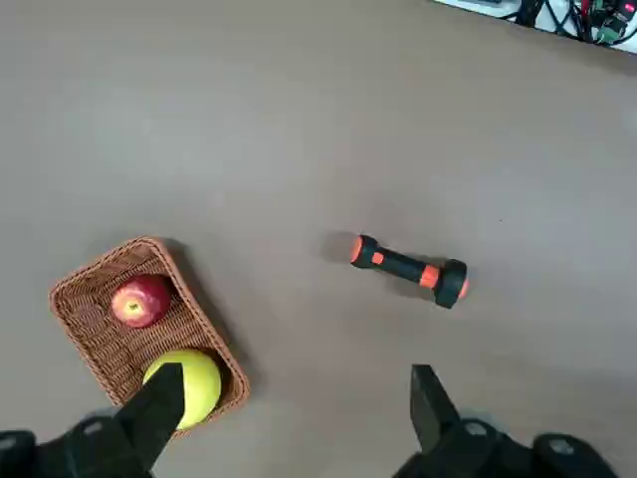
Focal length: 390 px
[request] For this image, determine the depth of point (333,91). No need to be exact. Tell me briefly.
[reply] From where the picture was taken, point (333,91) is about 0.59 m away.
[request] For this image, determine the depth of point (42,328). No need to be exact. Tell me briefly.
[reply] From where the picture was taken, point (42,328) is about 0.62 m away.
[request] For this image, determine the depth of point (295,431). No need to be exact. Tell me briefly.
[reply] From where the picture was taken, point (295,431) is about 0.65 m away.
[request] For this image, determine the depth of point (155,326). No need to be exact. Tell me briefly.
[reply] From where the picture was taken, point (155,326) is about 0.62 m away.
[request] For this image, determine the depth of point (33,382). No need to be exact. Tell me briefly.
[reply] From where the picture was taken, point (33,382) is about 0.63 m away.
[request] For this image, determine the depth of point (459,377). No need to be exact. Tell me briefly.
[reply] From where the picture was taken, point (459,377) is about 0.65 m away.
